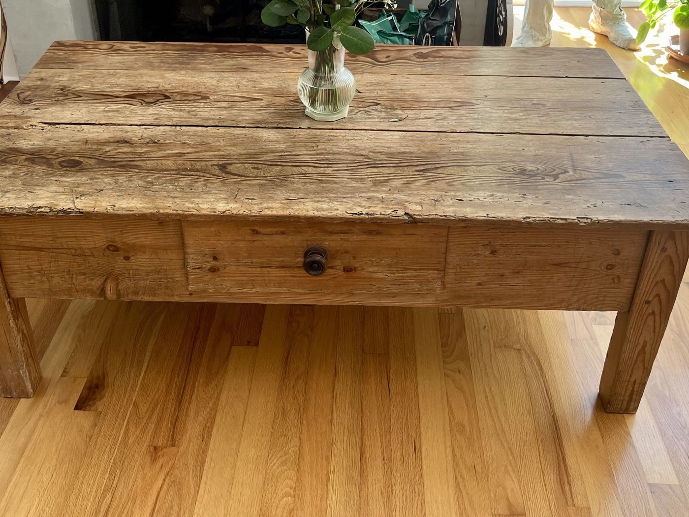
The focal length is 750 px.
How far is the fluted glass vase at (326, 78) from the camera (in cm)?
154.0
